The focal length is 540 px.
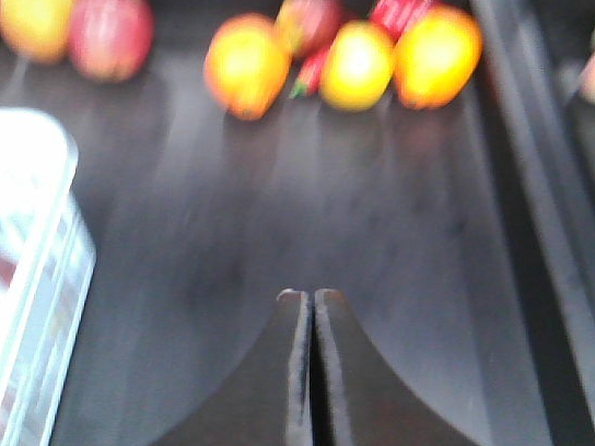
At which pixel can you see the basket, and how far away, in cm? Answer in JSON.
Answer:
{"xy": [16, 280], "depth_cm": 34.3}

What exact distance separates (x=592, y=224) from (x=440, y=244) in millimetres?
131

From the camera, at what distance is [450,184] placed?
56.6 centimetres

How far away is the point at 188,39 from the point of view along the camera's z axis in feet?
2.37

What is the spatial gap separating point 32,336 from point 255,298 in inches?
7.15

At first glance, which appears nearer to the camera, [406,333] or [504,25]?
[406,333]

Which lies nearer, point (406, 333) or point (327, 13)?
point (406, 333)

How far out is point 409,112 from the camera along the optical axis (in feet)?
2.07

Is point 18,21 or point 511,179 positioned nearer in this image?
point 511,179

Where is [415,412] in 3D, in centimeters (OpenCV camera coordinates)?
(1.6, 2.6, 7.5)

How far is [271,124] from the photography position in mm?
625

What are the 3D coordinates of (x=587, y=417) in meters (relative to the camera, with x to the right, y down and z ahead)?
(0.194, 0.130, 0.369)

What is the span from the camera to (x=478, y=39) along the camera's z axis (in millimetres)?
626

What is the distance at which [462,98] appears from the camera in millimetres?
640

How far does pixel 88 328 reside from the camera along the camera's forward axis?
18.89 inches

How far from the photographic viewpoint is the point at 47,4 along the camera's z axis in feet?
2.11

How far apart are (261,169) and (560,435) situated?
36.1 centimetres

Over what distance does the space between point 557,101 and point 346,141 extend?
223mm
